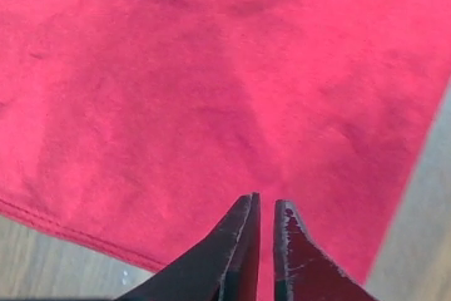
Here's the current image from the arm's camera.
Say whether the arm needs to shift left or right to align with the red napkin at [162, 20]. Left, judging by the image.
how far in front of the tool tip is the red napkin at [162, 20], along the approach 9.7 cm from the fingertips.
